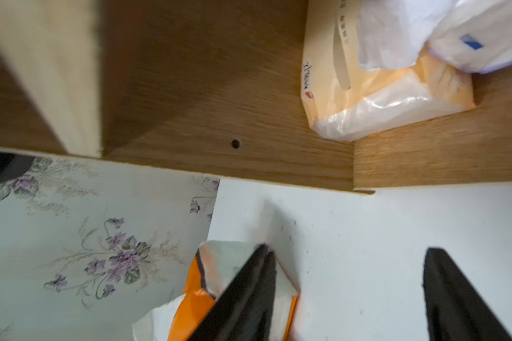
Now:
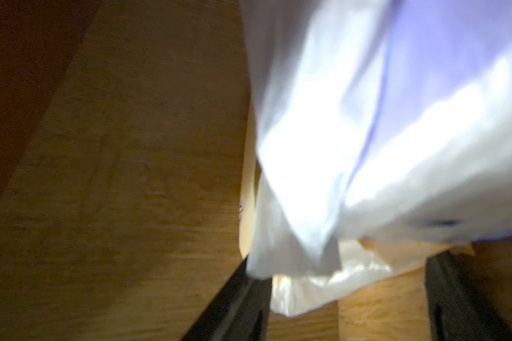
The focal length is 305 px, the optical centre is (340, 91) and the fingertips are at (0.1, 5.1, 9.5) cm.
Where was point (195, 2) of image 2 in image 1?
out of view
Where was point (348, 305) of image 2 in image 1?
[368, 138]
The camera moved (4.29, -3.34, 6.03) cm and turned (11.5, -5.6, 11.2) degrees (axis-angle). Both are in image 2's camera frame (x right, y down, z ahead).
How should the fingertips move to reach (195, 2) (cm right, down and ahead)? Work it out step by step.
In image 1: out of view, so can't triangulate
Depth by eye: about 19.1 cm
Right of the camera: about -9.1 cm
Down from the camera: about -5.2 cm
Offset = (right, down, depth) - fingertips = (-9.1, -5.2, 19.1) - (0.1, 5.1, 9.5) = (-9.2, -10.3, 9.6) cm
Between the fingers? no
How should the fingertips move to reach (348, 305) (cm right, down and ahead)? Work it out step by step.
In image 1: (368, 138)
Lens distortion: small
Without the rotation = (368, 138) rotated by (-11.5, 5.6, -11.2) degrees = (416, 195)
Shift in y = 195 - 305 = -110 px
Pixels from centre = 195 - 91 = 104 px
Depth = (focal length * move down - pixels from centre * move ahead) / shift = (305 * (-3.34) - 104 * 6.03) / (-110) = (-1018.7 - 627.12) / (-110) = -1645.82 / (-110) = 15.0 cm
Right of the camera: about 0.4 cm
Down from the camera: about 9.9 cm
Offset = (right, down, depth) - fingertips = (0.4, 9.9, 15.0) - (0.1, 5.1, 9.5) = (0.3, 4.8, 5.5) cm
Between the fingers? no
